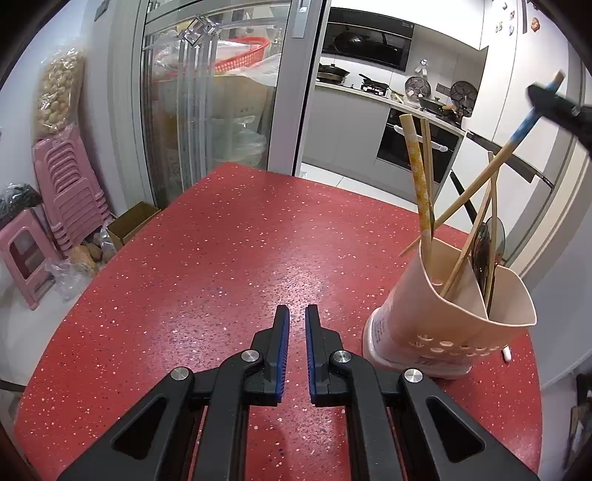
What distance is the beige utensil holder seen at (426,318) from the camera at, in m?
0.147 meters

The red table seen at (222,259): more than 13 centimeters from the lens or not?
yes

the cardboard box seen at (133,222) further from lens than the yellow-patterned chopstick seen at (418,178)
yes

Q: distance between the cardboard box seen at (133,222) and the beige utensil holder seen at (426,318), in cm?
113.6 centimeters

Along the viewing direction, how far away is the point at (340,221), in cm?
41.4 centimeters

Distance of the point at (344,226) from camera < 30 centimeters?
no

